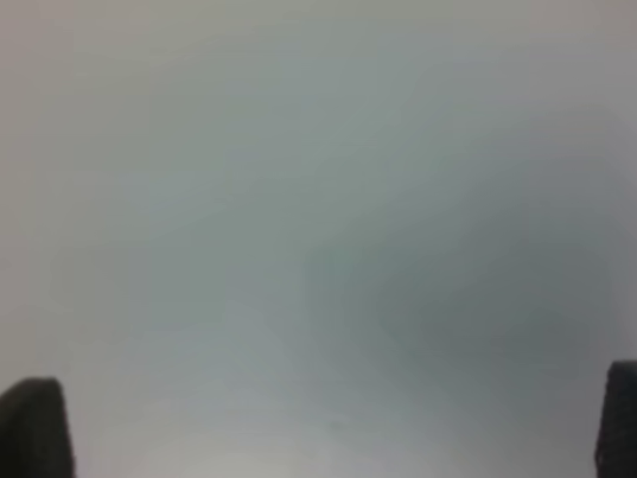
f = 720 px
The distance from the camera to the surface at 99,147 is 38.4 centimetres.
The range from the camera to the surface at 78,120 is 38.8 centimetres.
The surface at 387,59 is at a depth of 38.8 centimetres.
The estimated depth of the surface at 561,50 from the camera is 38.5 centimetres.
